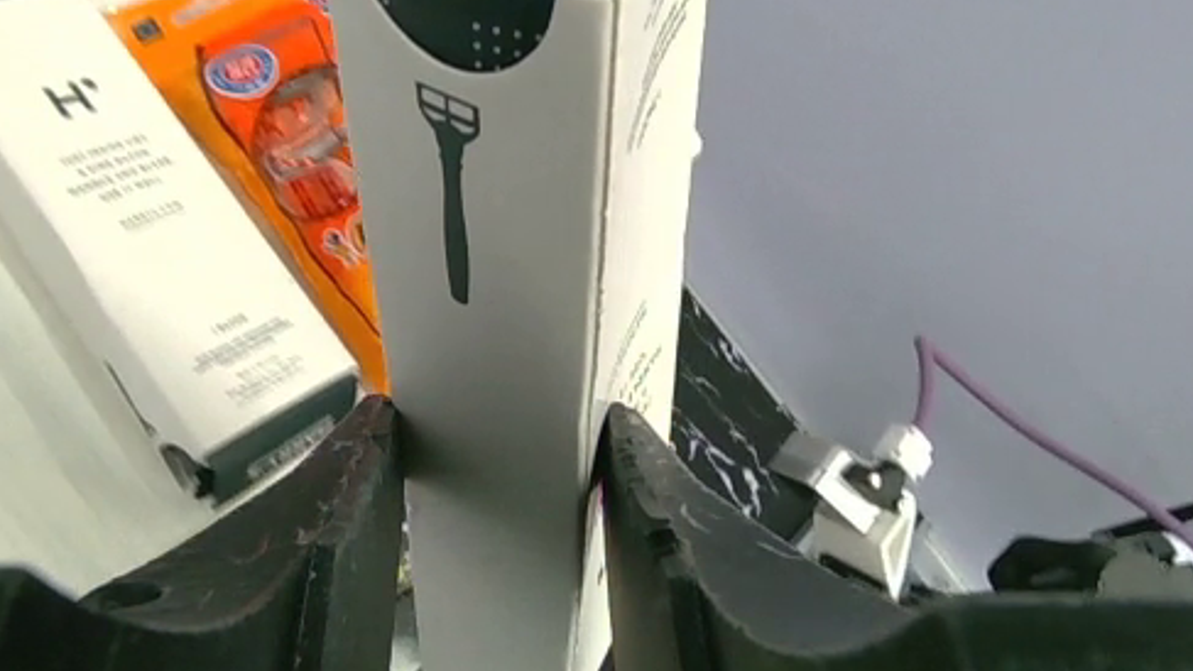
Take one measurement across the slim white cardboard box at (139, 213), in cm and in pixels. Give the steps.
Physical span ~ 6.2 cm
Edge pixels: (42, 283), (209, 164)
Apparent span = sqrt((209 - 42)**2 + (283 - 164)**2) = 205 px
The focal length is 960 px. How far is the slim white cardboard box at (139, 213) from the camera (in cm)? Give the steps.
Distance = focal length * physical span / apparent span = 960 * 6.2 / 205 = 29.0 cm
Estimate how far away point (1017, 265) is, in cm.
78.1
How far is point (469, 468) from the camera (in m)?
0.134
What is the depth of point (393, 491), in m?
0.125
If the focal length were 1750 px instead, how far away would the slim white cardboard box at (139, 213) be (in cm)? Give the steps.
Distance = focal length * physical span / apparent span = 1750 * 6.2 / 205 = 52.9 cm
